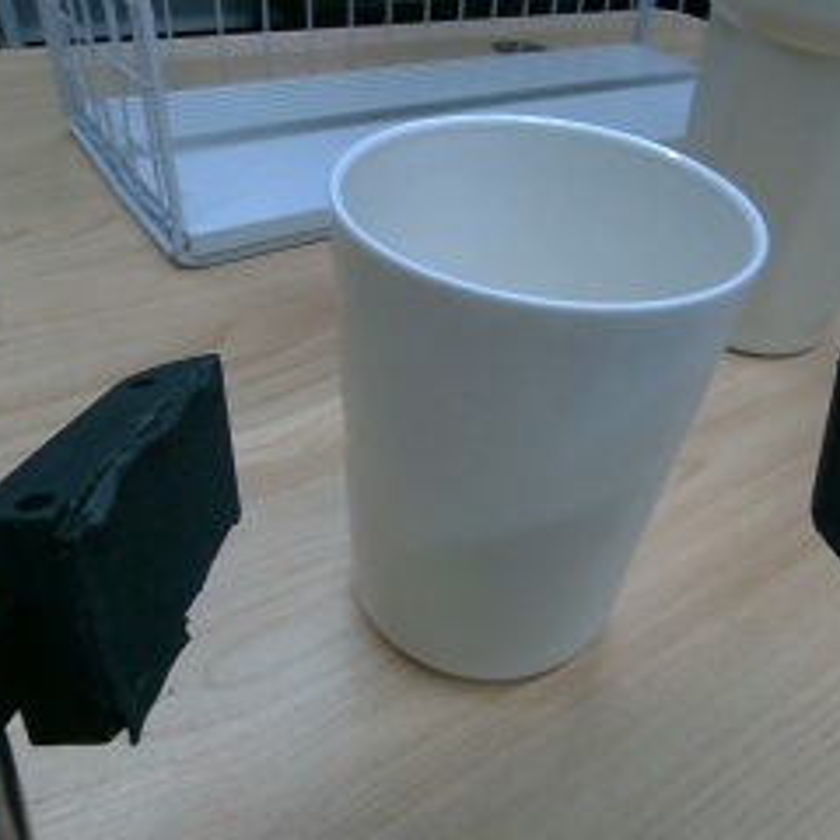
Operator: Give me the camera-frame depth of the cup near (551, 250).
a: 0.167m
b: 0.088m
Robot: a: 0.167m
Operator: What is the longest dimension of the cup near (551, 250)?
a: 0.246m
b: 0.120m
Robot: b: 0.120m
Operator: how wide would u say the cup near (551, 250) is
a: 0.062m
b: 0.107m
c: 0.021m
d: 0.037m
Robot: a: 0.062m
